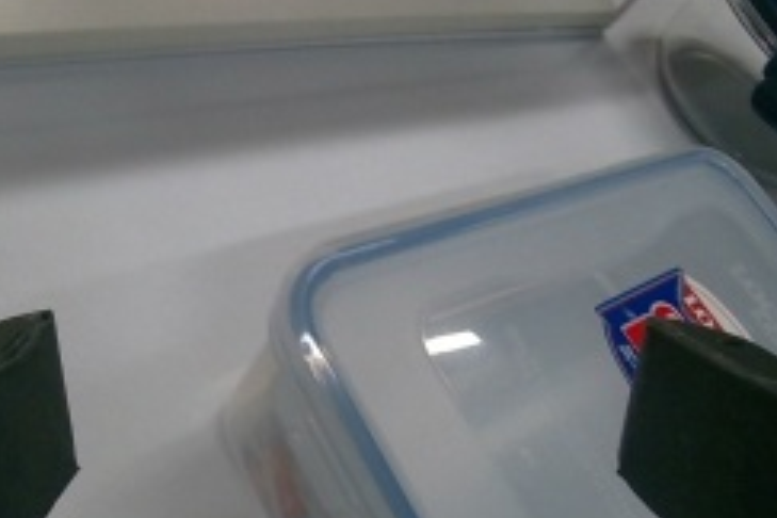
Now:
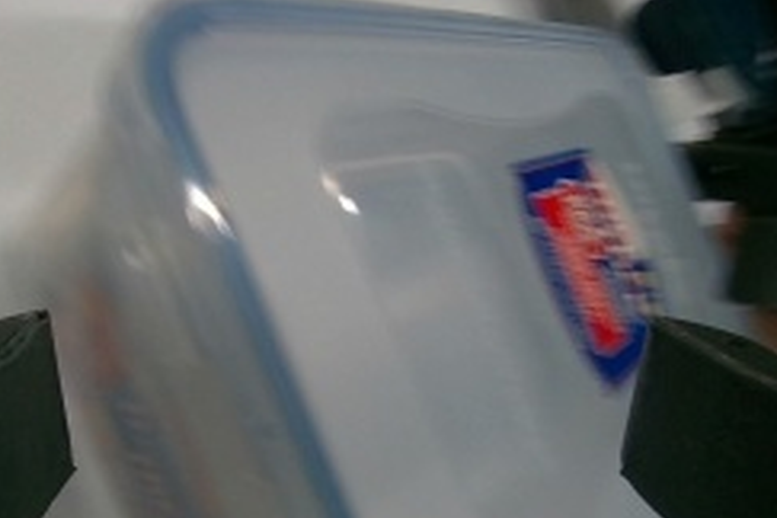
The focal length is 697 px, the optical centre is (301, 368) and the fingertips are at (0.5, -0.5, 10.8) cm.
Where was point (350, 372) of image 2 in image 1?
[461, 499]
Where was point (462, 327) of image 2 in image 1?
[563, 453]
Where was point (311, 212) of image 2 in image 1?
[418, 378]
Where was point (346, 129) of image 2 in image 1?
[440, 313]
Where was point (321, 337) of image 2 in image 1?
[434, 473]
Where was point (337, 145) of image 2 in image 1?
[433, 326]
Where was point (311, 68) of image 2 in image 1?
[417, 281]
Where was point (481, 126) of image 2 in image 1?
[563, 279]
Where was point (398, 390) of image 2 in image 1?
[509, 512]
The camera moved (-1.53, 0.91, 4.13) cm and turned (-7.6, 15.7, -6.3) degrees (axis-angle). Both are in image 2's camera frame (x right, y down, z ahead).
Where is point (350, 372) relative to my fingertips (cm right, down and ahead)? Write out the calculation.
Same point in image 1: (461, 499)
Lens distortion: small
With the camera's turn undone = (461, 499) rotated by (7.6, -15.7, 6.3) degrees = (257, 409)
Shift in x = 257 - 350 = -93 px
Pixels from centre = 257 - 301 = -44 px
Depth = (focal length × move right - pixels from centre × move ahead) / shift = (697 × (-1.53) - (-44) × 4.13) / (-93) = (-1066.41 - (-181.72)) / (-93) = -884.69 / (-93) = 9.5 cm
Right of the camera = (x - centre x) × depth / focal length = (350 - 301) × 9.5 / 697 = 0.7 cm
Down from the camera = (y - centre y) × depth / focal length = (372 - 368) × 9.5 / 697 = 0.1 cm
From the fingertips = (right, down, depth) - fingertips = (0.7, 0.1, 9.5) - (0.5, -0.5, 10.8) = (0.2, 0.6, -1.3) cm
If I closed now, would that point be between the fingertips? yes
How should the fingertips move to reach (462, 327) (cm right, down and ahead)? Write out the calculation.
Same point in image 1: (563, 453)
Lens distortion: small
With the camera's turn undone = (563, 453) rotated by (7.6, -15.7, 6.3) degrees = (354, 374)
Shift in x = 354 - 462 = -108 px
Pixels from centre = 354 - 301 = 53 px
Depth = (focal length × move right - pixels from centre × move ahead) / shift = (697 × (-1.53) - 53 × 4.13) / (-108) = (-1066.41 - 218.89) / (-108) = -1285.3 / (-108) = 11.9 cm
Right of the camera = (x - centre x) × depth / focal length = (462 - 301) × 11.9 / 697 = 2.7 cm
Down from the camera = (y - centre y) × depth / focal length = (327 - 368) × 11.9 / 697 = -0.7 cm
From the fingertips = (right, down, depth) - fingertips = (2.7, -0.7, 11.9) - (0.5, -0.5, 10.8) = (2.2, -0.2, 1.1) cm
If I closed now, would that point be between the fingertips? maybe
